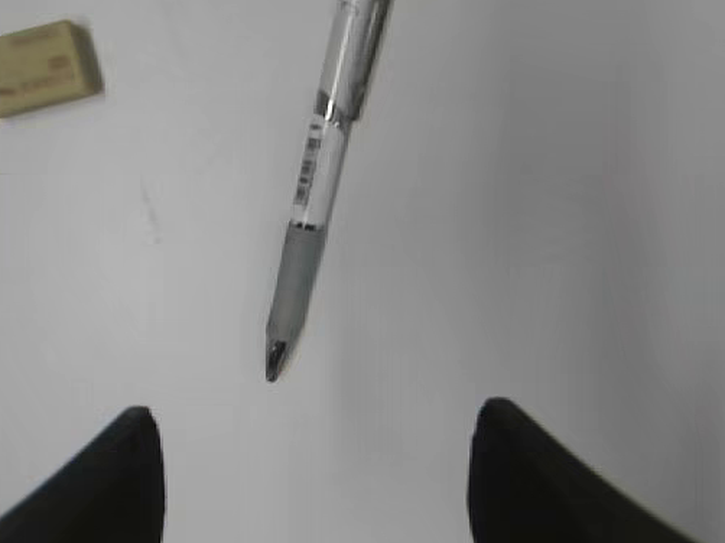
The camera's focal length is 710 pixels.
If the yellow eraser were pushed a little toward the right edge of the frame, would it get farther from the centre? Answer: no
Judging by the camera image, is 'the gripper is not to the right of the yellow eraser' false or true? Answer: false
